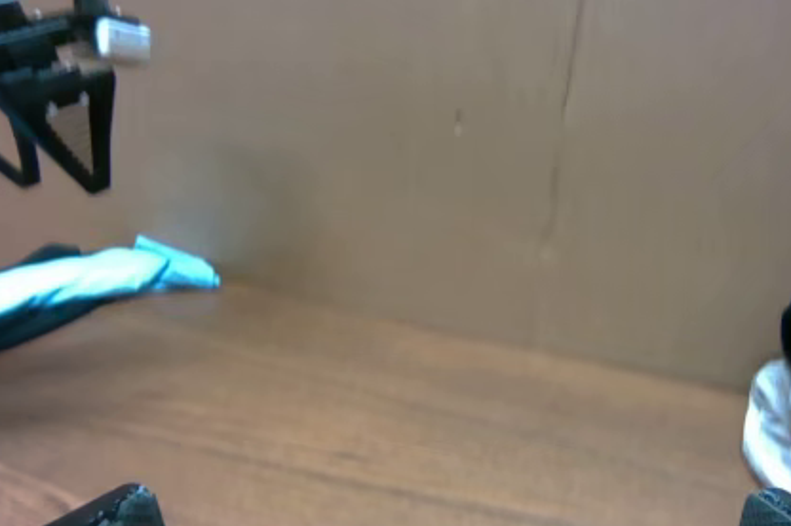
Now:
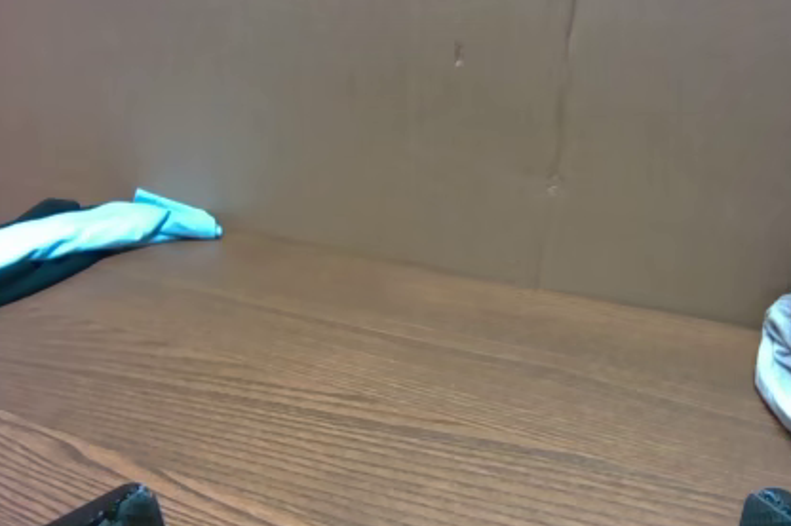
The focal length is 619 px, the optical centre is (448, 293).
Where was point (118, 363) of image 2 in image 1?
[112, 415]
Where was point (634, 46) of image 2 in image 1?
[625, 121]
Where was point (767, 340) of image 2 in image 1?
[754, 407]
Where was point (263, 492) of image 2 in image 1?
out of view
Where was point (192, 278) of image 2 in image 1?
[189, 328]
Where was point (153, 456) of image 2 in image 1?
hidden
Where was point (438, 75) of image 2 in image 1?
[438, 140]
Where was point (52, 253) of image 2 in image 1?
[51, 300]
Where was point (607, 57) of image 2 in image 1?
[600, 131]
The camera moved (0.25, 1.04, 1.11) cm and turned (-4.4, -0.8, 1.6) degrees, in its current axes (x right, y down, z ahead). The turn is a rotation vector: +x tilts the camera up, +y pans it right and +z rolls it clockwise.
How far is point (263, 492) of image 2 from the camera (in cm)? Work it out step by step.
Same point in image 1: out of view, so can't triangulate
Estimated depth ≈ 35.9 cm
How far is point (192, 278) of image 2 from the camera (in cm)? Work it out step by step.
Same point in image 1: (189, 328)
Lens distortion: small
With the camera's turn undone = (189, 328) rotated by (4.4, 0.8, -1.6) degrees = (200, 287)
Disparity in y = 287 − 278 = 9 px, too small to triangulate
Estimated depth ≈ 62.7 cm
